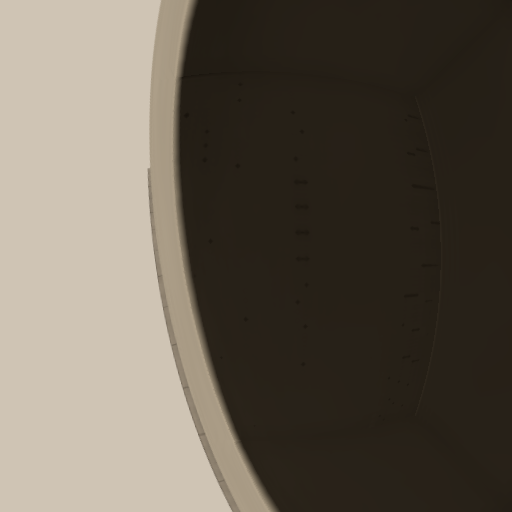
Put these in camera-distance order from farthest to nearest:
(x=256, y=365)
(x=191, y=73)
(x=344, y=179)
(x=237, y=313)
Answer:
1. (x=191, y=73)
2. (x=237, y=313)
3. (x=256, y=365)
4. (x=344, y=179)

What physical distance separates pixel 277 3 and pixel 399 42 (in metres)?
0.091

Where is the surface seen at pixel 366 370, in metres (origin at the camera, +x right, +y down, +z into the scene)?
(0.042, 0.044, 0.076)

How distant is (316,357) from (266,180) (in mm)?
98

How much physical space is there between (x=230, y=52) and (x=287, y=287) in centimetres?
18.7

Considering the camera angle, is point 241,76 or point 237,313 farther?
point 237,313

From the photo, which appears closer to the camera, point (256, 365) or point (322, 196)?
point (322, 196)

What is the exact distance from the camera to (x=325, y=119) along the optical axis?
7.6 centimetres

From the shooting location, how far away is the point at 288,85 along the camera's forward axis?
9.0cm

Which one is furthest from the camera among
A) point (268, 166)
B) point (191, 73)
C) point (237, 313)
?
point (191, 73)

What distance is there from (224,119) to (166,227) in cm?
17.4

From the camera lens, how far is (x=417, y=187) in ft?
0.166

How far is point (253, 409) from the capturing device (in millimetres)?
230

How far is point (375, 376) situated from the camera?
0.072m

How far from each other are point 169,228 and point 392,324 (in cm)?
7.0

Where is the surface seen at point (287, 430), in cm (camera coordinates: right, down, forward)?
(2.5, 14.0, 15.2)

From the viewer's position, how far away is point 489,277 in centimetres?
3.5

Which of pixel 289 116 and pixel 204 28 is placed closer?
pixel 289 116

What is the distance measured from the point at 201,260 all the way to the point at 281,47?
296mm

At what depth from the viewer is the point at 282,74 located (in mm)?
92

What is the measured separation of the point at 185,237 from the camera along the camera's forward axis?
18.90 inches

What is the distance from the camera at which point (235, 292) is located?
0.693ft

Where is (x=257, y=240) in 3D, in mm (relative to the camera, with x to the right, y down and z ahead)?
(1, -10, 150)
